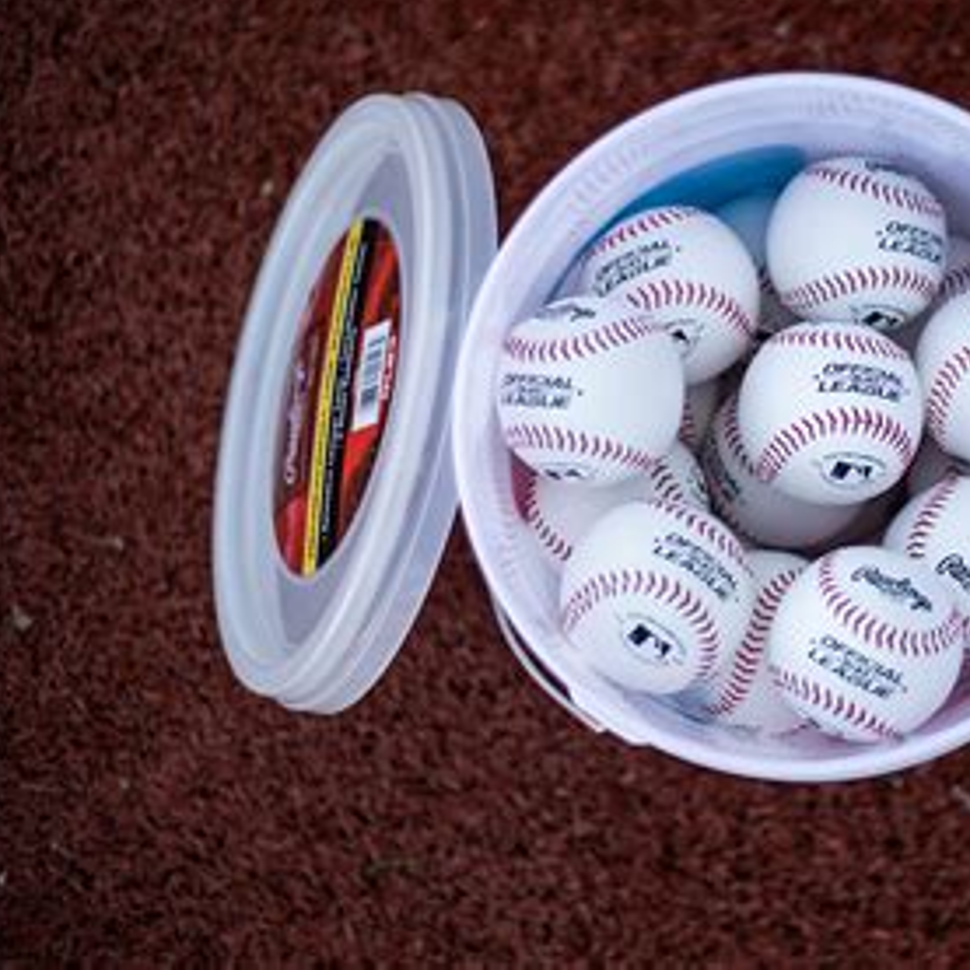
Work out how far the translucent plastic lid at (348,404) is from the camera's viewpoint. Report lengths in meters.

1.014 metres

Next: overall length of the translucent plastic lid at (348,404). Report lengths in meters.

0.247 metres

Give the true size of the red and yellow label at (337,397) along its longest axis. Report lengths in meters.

0.143 metres

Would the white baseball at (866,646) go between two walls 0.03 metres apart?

no

